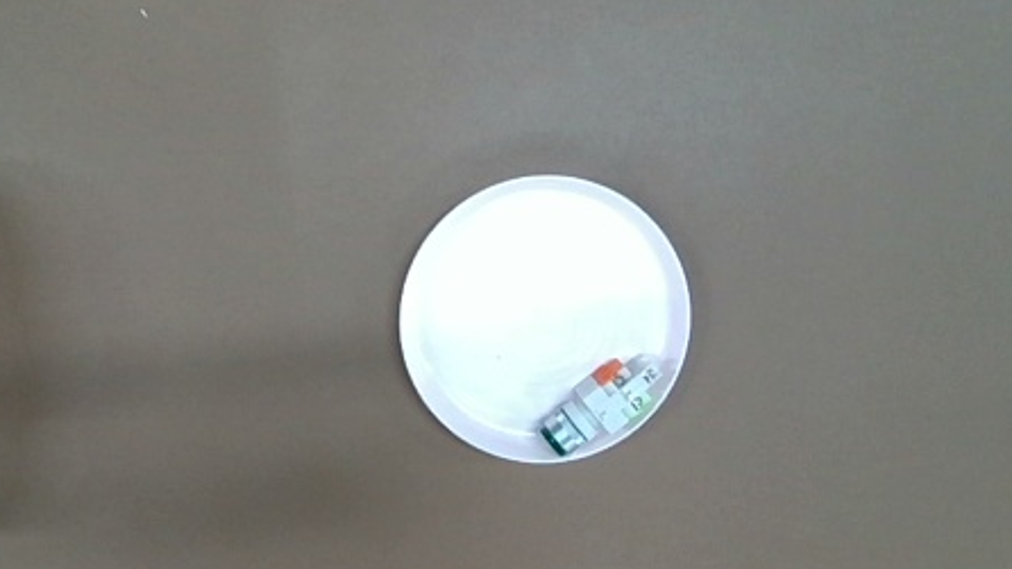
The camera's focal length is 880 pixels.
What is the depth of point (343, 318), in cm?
58.1
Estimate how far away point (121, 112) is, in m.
0.563
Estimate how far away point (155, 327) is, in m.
0.587
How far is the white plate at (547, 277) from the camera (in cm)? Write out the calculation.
Real span: about 18.4 cm
Opposite edges: (400, 318), (688, 318)
Apparent span = 688 - 400 = 288 px
Distance = focal length * real span / apparent span = 880 * 18.4 / 288 = 56.2 cm
